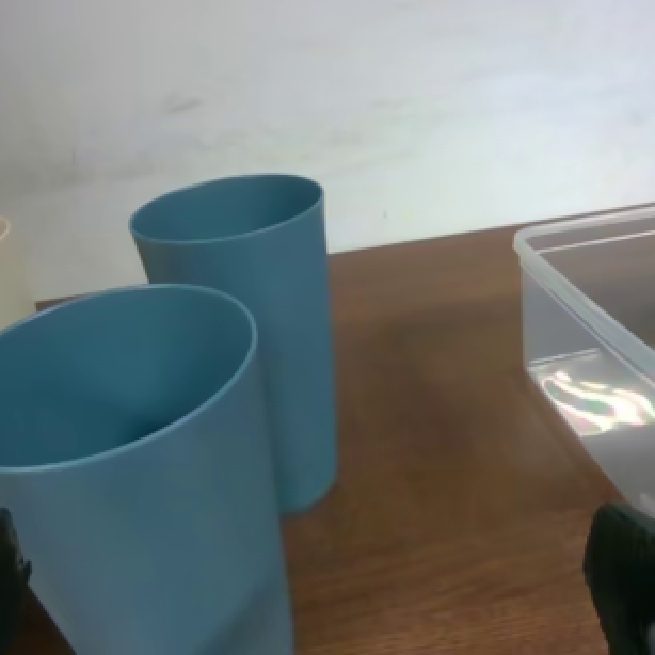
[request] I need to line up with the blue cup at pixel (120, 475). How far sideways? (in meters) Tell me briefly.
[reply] From here, 0.046 metres to the left.
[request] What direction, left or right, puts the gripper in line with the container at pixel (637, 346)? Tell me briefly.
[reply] My answer: right.
